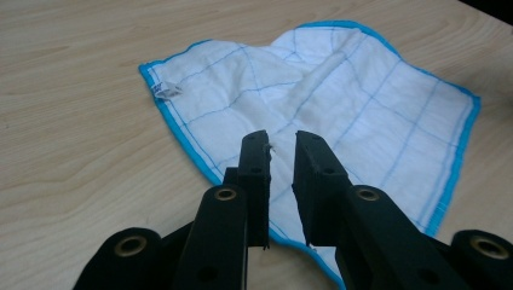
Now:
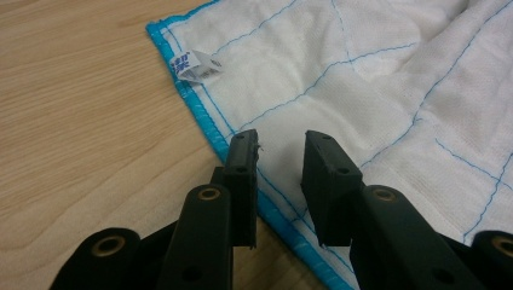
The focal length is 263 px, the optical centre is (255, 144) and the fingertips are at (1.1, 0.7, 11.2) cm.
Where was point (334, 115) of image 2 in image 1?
[243, 119]
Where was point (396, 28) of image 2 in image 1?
[286, 72]
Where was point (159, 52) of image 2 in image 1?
[145, 82]
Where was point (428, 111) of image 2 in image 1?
[298, 119]
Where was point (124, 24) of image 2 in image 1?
[123, 65]
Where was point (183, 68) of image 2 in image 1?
[158, 90]
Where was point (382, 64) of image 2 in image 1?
[278, 92]
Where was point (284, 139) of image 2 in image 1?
[213, 130]
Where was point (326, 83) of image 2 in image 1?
[242, 100]
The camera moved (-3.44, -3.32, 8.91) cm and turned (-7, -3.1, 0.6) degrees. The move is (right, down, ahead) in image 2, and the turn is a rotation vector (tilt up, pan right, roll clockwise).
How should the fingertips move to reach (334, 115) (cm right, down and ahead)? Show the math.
Match in image 1: (243, 119)
Lens distortion: small
With the camera's turn undone = (243, 119) rotated by (7, 3.1, -0.6) degrees = (257, 86)
Disparity in x = 257 - 334 = -77 px
Pixels from centre = 257 - 255 = 2 px
Depth = (focal length × move right - pixels from centre × move ahead) / disparity = (263 × (-3.44) - 2 × 8.91) / (-77) = (-904.72 - 17.82) / (-77) = -922.54 / (-77) = 12.0 cm
Right of the camera = (x - centre x) × depth / focal length = (334 - 255) × 12.0 / 263 = 3.6 cm
Down from the camera = (y - centre y) × depth / focal length = (115 - 144) × 12.0 / 263 = -1.3 cm
Offset = (right, down, depth) - fingertips = (3.6, -1.3, 12.0) - (1.1, 0.7, 11.2) = (2.5, -2.0, 0.8) cm
Would closing now pinch that exact spot? maybe
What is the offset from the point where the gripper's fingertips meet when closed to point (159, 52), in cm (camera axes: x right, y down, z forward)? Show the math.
Match in image 1: (145, 82)
Lens distortion: small
With the camera's turn undone = (145, 82) rotated by (7, 3.1, -0.6) degrees = (157, 50)
Disparity in x = 157 - 159 = -2 px, too small to triangulate
Depth ≈ 14.9 cm
Right of the camera = (x - centre x) × depth / focal length = (159 - 255) × 14.9 / 263 = -5.4 cm
Down from the camera = (y - centre y) × depth / focal length = (52 - 144) × 14.9 / 263 = -5.2 cm
Offset = (right, down, depth) - fingertips = (-5.4, -5.2, 14.9) - (1.1, 0.7, 11.2) = (-6.5, -5.9, 3.7) cm
Would closing now pinch that exact spot? no
